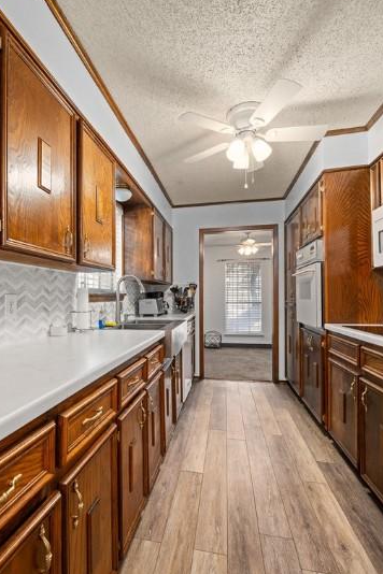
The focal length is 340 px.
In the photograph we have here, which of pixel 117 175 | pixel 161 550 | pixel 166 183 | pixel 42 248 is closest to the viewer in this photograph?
pixel 42 248

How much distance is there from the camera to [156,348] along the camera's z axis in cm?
204

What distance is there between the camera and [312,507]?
1.95 meters

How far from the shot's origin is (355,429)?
2267mm

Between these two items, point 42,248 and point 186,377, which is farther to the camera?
point 186,377

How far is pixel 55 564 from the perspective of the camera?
835 mm

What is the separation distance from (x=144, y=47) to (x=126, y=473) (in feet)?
6.80

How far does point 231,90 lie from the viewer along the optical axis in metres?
2.18

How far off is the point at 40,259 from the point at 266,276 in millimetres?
6804

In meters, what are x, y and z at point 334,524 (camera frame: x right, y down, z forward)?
(0.70, 1.19, 1.82)

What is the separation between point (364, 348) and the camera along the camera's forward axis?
84.3 inches

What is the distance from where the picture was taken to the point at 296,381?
392cm

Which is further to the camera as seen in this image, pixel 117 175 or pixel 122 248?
pixel 122 248

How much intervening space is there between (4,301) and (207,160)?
2477 millimetres

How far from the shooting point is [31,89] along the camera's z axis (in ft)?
4.08

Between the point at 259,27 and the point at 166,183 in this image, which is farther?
the point at 166,183

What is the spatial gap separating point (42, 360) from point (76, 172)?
970 mm

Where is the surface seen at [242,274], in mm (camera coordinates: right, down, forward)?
(1126, -300, 7902)

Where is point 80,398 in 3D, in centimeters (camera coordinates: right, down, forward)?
(-34, 33, 100)

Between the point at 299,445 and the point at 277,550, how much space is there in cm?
119

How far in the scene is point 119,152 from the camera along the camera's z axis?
2437 mm

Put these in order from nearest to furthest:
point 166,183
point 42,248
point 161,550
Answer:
point 42,248, point 161,550, point 166,183

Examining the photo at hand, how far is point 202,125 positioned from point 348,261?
1.59m
